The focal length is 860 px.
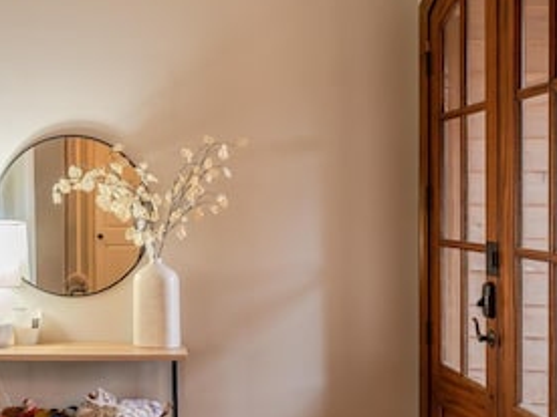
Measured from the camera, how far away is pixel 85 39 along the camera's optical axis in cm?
391

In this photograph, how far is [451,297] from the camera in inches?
148

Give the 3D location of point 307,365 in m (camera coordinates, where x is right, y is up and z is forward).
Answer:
(0.13, -0.73, 4.06)

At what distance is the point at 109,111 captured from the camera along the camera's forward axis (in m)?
3.93

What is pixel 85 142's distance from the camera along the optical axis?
3.89 metres

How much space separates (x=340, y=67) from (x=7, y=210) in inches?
65.9

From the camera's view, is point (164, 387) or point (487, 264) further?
point (164, 387)

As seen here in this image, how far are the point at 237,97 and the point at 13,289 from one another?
1.37 m

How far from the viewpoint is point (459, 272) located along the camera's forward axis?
3.64m

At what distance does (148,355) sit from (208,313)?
443 millimetres

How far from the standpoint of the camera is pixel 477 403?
134 inches

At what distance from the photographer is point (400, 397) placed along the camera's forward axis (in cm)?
412

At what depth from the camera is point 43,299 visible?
3.90 metres

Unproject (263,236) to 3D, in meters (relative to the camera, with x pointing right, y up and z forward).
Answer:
(-0.08, -0.13, 4.03)

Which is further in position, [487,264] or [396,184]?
[396,184]

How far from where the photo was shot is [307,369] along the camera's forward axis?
4056mm

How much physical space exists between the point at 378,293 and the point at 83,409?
56.9 inches

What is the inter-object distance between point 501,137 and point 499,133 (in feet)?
0.08

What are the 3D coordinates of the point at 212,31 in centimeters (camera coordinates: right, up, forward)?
(-30, 82, 399)

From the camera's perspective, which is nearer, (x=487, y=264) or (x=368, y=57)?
(x=487, y=264)

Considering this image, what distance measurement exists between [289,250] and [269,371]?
0.57 m
